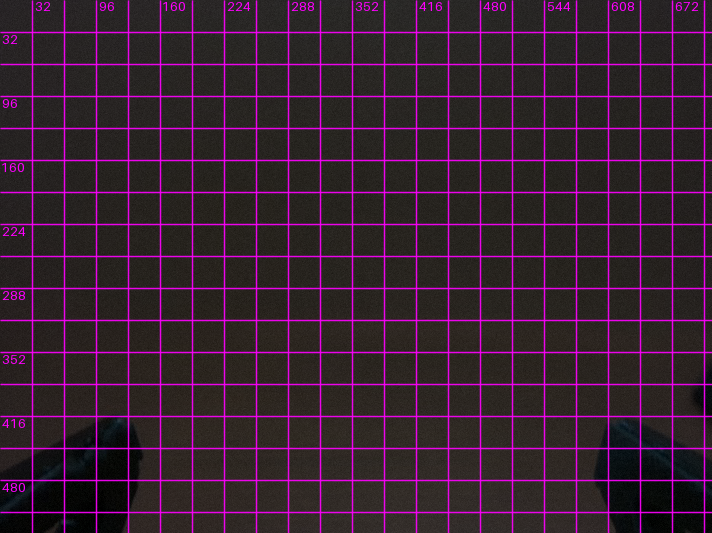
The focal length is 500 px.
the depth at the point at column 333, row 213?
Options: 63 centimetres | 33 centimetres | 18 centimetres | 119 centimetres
63 centimetres
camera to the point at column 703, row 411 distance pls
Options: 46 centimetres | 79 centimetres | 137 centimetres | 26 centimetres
46 centimetres
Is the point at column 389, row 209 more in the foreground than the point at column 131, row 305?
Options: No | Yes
Yes
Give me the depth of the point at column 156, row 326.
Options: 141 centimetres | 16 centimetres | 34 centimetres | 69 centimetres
69 centimetres
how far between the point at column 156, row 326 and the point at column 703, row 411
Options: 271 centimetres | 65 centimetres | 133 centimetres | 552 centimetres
65 centimetres
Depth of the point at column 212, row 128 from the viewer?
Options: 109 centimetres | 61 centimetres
61 centimetres
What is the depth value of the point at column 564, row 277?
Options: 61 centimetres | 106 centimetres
61 centimetres
